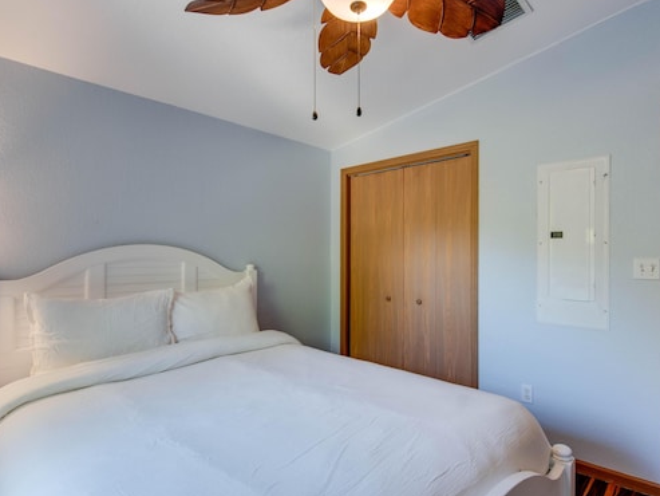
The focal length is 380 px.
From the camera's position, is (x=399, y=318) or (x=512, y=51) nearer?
(x=512, y=51)

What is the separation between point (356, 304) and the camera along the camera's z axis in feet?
11.0

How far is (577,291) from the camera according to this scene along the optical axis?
7.03 feet

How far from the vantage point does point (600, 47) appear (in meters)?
2.10

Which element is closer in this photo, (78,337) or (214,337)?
(78,337)

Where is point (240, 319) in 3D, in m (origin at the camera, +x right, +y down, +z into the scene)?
(-0.55, 0.44, 2.31)

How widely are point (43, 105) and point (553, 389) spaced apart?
3.25 m

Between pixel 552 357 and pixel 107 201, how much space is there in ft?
9.09

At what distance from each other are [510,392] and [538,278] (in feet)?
2.44

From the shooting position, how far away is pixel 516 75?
239 centimetres

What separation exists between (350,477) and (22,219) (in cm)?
204

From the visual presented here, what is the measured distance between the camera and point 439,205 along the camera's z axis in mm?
2775

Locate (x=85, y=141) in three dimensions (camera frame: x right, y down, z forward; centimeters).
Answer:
(-138, -60, 212)

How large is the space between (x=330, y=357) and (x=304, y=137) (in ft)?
6.22

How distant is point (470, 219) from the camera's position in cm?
259

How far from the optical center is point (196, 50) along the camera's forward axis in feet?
6.56

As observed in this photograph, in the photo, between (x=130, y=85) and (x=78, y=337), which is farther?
(x=130, y=85)

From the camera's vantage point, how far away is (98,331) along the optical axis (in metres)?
1.80

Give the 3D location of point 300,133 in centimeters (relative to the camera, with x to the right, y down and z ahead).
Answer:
(-24, -93, 308)

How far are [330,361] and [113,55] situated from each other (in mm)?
1946

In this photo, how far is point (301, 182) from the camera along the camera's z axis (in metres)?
3.26

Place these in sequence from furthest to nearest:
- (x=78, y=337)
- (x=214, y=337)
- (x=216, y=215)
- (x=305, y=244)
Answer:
1. (x=305, y=244)
2. (x=216, y=215)
3. (x=214, y=337)
4. (x=78, y=337)

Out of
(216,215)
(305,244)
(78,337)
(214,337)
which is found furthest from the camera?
(305,244)
